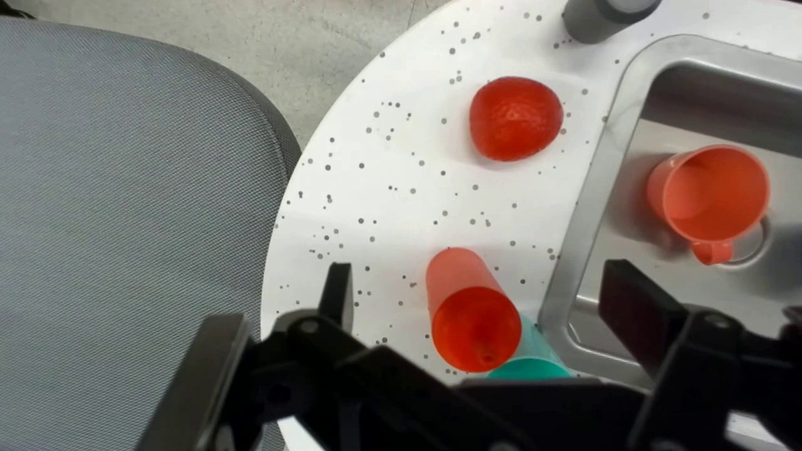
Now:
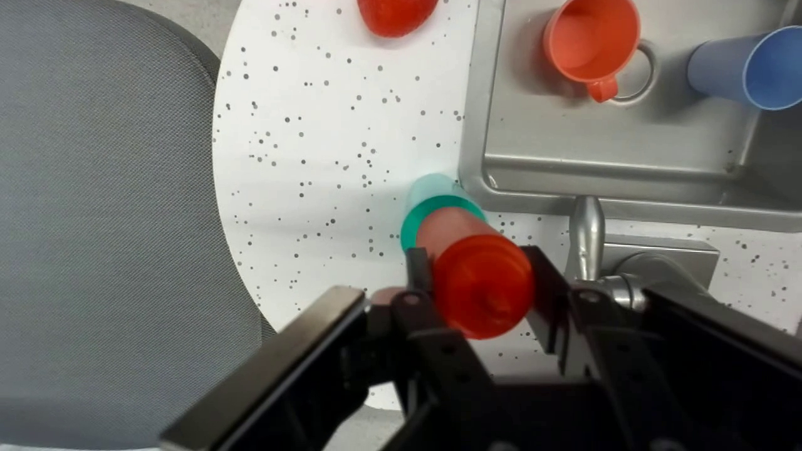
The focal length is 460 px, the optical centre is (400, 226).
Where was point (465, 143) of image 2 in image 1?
[554, 285]
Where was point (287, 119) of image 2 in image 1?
[360, 220]
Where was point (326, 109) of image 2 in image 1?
[405, 218]
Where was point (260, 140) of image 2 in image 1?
[326, 236]
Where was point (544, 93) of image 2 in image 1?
[639, 239]
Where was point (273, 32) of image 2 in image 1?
[368, 129]
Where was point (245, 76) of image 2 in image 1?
[327, 167]
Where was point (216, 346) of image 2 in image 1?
hidden
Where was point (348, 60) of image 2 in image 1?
[442, 172]
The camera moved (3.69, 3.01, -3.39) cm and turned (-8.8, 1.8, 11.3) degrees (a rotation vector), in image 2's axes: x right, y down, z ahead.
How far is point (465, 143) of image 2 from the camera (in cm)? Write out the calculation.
In image 1: (554, 285)
Lens distortion: small
Without the rotation = (554, 285) rotated by (8.8, -1.8, -11.3) degrees = (539, 185)
Parallax in x = 539 - 465 = 74 px
Pixels from centre = 539 - 400 = 139 px
Depth = (focal length * move right - pixels from centre * move ahead) / parallax = (460 * 3.69 - 139 * (-3.39)) / 74 = (1697.4 - (-471.21)) / 74 = 2168.61 / 74 = 29.3 cm
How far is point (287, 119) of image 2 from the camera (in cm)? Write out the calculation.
In image 1: (360, 220)
Lens distortion: small
Without the rotation = (360, 220) rotated by (8.8, -1.8, -11.3) degrees = (337, 159)
Parallax in x = 337 - 287 = 50 px
Pixels from centre = 337 - 400 = -63 px
Depth = (focal length * move right - pixels from centre * move ahead) / parallax = (460 * 3.69 - (-63) * (-3.39)) / 50 = (1697.4 - 213.57) / 50 = 1483.83 / 50 = 29.7 cm
